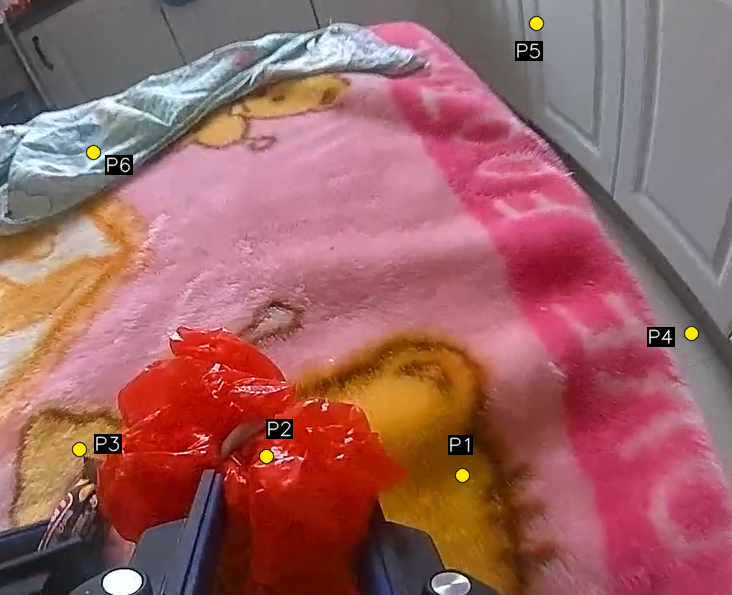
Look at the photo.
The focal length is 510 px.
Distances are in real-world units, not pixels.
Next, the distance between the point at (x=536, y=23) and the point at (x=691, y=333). Somewhere around 73.6 centimetres.
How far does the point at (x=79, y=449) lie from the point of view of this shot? Somewhere near 17.8 centimetres.
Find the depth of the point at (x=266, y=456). Roughly 10.6 centimetres.
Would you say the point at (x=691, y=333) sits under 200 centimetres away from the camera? yes
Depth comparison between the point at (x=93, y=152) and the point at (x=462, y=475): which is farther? The point at (x=93, y=152) is the farther one.
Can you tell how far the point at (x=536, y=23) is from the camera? Roughly 100.1 centimetres.
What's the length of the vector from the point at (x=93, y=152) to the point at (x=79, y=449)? Approximately 30.2 centimetres.
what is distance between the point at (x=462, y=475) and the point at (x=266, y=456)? They're about 7.2 centimetres apart.
